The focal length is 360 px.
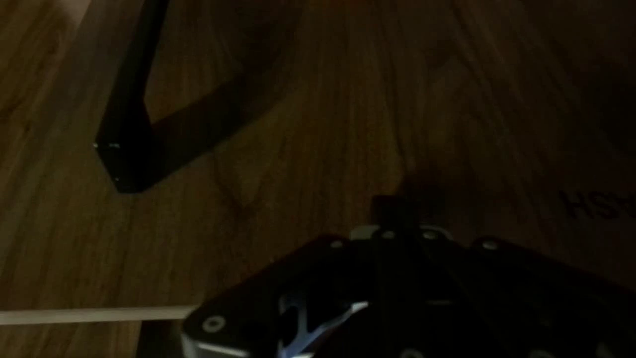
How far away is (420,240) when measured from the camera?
12.4 cm

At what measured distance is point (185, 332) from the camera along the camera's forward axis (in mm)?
81

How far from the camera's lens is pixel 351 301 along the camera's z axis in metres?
0.123

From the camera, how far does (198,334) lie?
81mm

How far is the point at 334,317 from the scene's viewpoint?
118mm

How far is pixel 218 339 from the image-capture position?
3.17 inches

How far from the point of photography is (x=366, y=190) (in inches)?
7.65

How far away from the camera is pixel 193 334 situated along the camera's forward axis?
81mm

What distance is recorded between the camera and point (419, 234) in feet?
0.419
